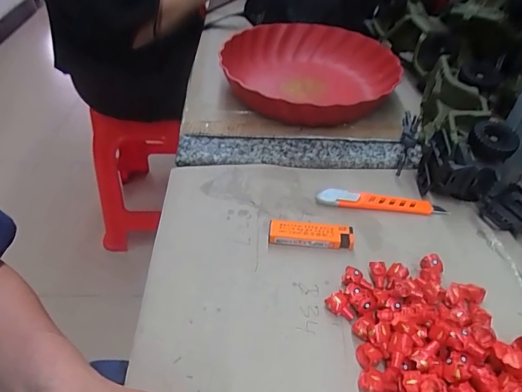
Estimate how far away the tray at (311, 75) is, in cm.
56.4
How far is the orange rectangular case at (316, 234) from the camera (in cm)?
38.8
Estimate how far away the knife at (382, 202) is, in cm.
42.6
